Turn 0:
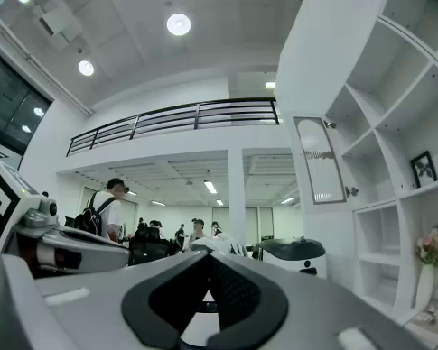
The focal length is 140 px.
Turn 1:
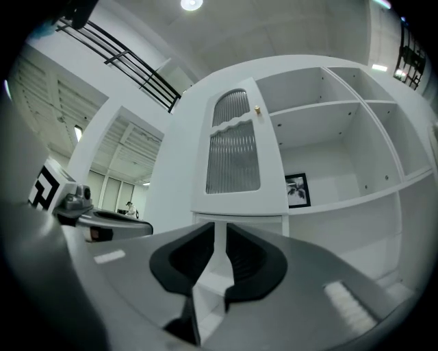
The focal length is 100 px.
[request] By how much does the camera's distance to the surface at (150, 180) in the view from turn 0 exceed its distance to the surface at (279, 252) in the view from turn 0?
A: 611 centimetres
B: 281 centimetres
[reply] B
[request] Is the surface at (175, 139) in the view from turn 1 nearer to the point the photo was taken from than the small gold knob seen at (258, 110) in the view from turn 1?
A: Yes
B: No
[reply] B
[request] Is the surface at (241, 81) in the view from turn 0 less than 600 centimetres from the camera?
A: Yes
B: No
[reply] A
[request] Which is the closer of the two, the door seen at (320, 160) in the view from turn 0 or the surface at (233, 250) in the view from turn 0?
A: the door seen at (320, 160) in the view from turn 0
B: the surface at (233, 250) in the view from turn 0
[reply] A
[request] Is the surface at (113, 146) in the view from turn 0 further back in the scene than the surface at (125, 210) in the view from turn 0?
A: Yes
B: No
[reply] B
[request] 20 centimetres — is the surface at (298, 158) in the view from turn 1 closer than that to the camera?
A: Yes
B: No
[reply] B
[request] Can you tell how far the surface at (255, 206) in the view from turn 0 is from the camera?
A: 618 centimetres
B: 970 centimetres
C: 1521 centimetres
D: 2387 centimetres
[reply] A
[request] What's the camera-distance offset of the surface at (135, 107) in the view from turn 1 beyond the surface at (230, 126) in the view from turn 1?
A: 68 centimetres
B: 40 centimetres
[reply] A
